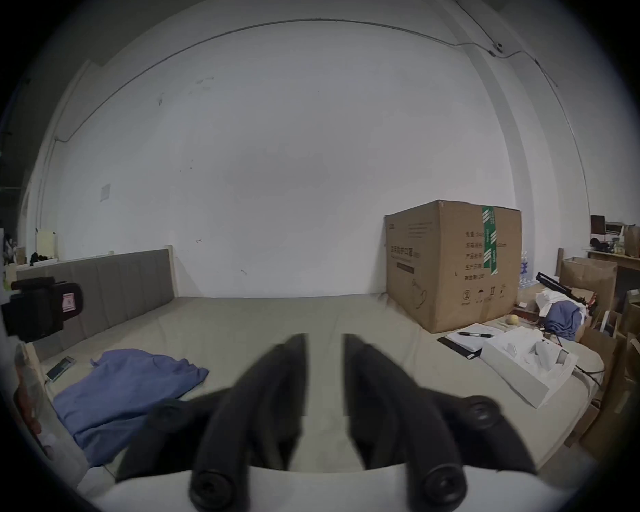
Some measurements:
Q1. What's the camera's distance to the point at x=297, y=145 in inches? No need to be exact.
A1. 45

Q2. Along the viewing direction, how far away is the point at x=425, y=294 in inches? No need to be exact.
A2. 27

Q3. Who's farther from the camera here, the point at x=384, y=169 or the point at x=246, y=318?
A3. point at x=384, y=169

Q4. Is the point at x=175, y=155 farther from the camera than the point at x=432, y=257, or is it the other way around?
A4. point at x=175, y=155

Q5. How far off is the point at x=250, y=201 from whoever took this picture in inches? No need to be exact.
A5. 46

